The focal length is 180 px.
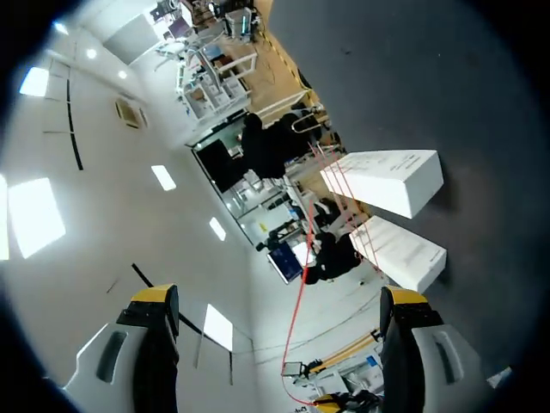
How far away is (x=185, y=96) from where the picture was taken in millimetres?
3396

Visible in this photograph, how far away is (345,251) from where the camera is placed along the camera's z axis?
5.902ft

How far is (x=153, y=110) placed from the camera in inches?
135.40

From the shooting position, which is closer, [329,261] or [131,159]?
[329,261]

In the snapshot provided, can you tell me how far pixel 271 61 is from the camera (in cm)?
186.3

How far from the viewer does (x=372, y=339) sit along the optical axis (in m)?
1.299

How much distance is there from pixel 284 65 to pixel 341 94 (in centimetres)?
204.5

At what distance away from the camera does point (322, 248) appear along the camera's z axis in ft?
6.123

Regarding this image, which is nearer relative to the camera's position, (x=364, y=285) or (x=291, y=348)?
(x=291, y=348)

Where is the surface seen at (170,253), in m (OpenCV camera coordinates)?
(-1.594, 0.625, 2.255)

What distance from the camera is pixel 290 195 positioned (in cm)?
216.8

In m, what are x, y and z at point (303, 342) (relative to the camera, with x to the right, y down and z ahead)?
(0.369, 2.028, 2.228)

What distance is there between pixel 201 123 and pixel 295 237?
367.5cm

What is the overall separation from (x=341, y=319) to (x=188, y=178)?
484.1cm

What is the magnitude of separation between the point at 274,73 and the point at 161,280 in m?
3.157

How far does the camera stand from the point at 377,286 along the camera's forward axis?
2.403 meters

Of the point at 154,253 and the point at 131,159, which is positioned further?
the point at 131,159
